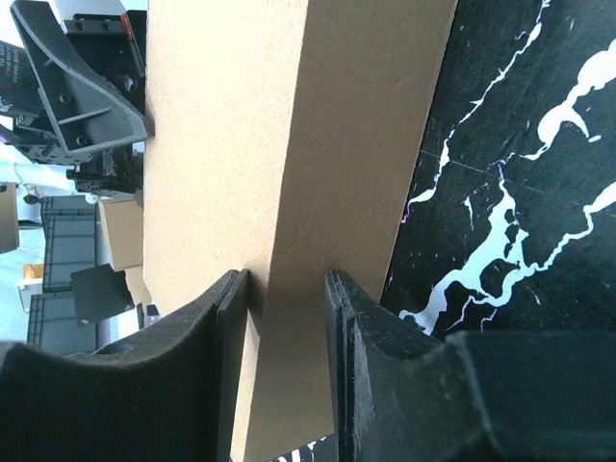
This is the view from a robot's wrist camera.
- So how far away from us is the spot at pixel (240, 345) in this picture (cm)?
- About 12.1cm.
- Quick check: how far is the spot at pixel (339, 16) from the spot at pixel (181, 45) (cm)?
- About 11.9cm.
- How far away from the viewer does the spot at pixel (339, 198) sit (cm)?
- About 13.1cm.
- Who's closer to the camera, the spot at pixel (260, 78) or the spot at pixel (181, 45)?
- The spot at pixel (260, 78).
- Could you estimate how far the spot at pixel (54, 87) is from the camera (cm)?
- About 25.4cm.
